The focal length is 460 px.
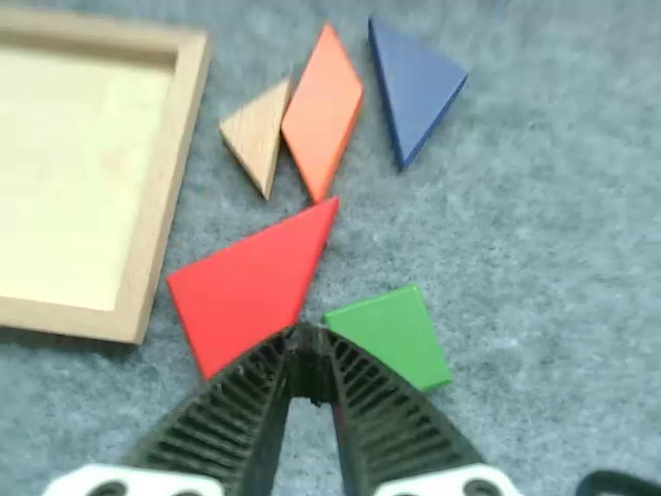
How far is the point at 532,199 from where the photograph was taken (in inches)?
7.19

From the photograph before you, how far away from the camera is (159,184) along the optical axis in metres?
0.169

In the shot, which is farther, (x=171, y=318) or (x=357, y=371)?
(x=171, y=318)

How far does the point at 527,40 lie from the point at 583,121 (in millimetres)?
42

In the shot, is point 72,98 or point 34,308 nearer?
point 34,308

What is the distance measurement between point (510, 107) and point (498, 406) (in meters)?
0.118

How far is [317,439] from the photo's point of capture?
6.24 inches

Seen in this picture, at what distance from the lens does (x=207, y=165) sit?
0.182 meters

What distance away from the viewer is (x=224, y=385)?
9.6 cm

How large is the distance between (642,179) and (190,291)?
0.179 metres

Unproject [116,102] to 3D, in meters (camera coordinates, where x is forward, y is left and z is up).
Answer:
(0.185, 0.090, 0.057)

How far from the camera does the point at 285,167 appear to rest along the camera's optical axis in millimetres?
182

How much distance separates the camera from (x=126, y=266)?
0.531ft

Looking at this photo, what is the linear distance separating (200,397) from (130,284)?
0.084 metres

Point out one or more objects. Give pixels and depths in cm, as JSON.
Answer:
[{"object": "red triangle", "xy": [254, 284], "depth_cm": 16.1}, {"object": "green square", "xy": [391, 334], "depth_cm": 15.9}]

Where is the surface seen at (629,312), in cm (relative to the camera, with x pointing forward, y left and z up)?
(17.3, -10.6, -2.4)

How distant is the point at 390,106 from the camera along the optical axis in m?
0.180
